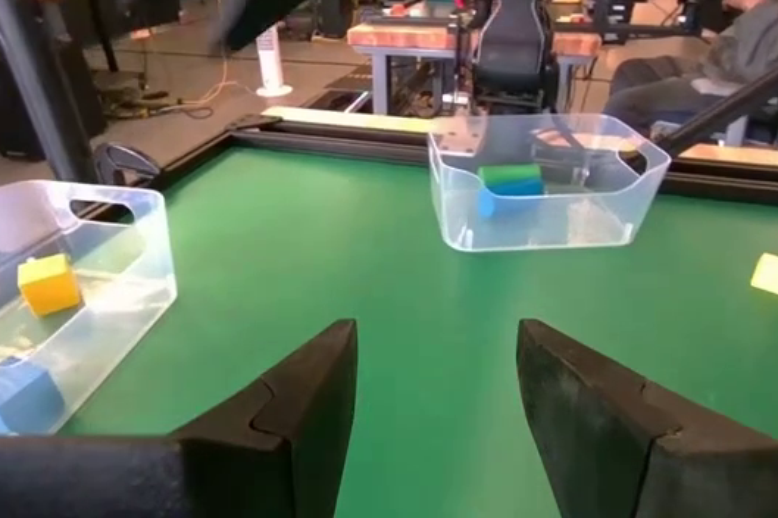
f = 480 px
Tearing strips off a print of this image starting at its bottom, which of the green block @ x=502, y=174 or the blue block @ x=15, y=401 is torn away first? the blue block
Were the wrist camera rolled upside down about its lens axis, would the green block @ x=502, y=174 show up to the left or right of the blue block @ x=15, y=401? left
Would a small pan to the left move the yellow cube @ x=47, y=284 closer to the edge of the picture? no
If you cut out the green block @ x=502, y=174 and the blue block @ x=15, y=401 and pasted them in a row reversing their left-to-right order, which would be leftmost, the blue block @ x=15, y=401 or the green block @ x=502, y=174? the green block
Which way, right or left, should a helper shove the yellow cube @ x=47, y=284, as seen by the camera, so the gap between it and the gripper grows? left
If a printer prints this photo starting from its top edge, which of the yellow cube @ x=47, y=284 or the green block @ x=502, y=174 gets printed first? the green block
